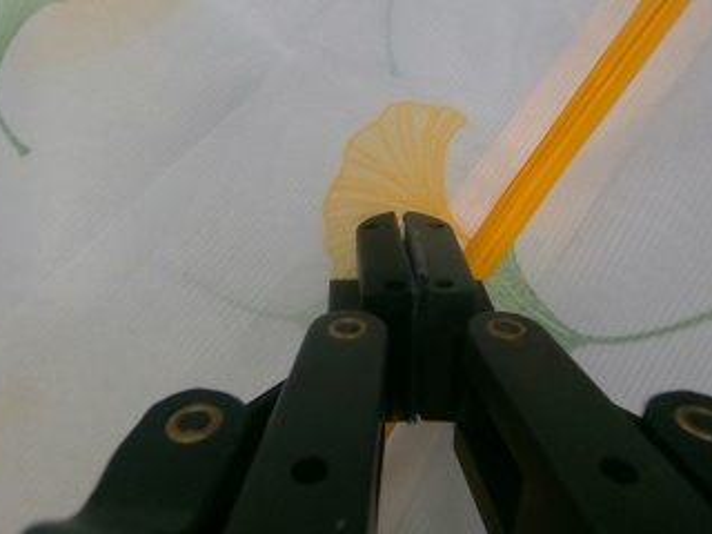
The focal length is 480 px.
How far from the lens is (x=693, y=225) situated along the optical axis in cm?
10.9

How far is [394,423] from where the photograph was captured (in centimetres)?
9.1

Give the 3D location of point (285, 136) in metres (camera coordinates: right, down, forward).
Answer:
(-0.018, -0.033, 0.123)

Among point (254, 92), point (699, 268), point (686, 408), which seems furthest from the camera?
point (254, 92)

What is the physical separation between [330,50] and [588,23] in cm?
6.9

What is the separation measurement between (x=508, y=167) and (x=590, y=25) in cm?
4.8

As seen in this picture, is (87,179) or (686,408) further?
(87,179)

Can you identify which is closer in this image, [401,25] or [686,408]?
[686,408]

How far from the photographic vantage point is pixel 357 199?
11.7 centimetres

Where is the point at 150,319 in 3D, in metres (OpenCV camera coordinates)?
(-0.048, 0.012, 0.113)

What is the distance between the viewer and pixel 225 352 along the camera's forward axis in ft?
0.36

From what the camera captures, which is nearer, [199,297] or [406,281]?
[406,281]

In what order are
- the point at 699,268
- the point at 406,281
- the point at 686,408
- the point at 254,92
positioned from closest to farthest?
1. the point at 686,408
2. the point at 406,281
3. the point at 699,268
4. the point at 254,92

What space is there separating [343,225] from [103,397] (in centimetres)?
6.7

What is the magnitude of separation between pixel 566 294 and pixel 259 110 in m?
0.09

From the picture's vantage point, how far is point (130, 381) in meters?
0.11

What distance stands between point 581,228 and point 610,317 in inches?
0.84

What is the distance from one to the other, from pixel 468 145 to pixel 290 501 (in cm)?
9.5

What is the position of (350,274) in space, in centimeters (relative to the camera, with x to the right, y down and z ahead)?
(-0.1, 0.2, 11.1)

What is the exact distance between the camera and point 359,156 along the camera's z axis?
120 mm

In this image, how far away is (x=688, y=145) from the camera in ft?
0.38

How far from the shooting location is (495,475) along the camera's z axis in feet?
0.22

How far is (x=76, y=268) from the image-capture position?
0.12 m
